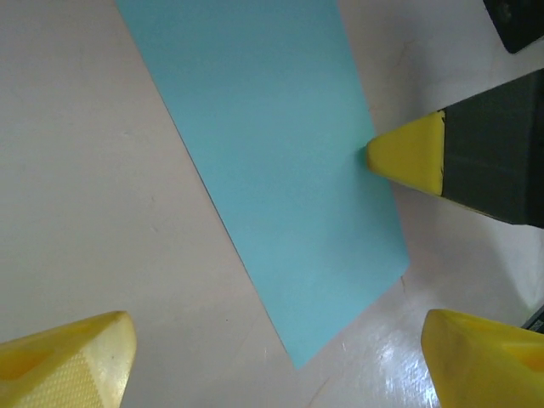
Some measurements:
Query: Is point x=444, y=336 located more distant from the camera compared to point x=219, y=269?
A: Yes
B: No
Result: B
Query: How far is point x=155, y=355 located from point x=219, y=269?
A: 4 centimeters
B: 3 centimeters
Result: A
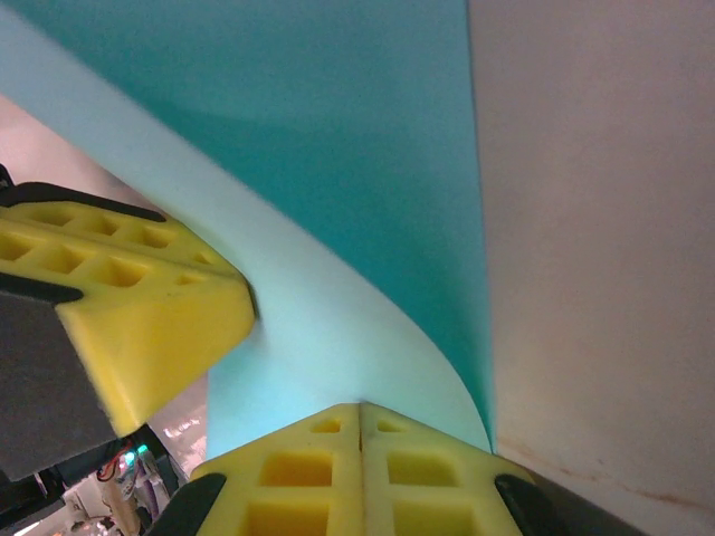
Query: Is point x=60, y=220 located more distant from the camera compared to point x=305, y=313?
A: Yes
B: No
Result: A
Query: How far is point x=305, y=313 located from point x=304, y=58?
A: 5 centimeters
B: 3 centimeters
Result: A
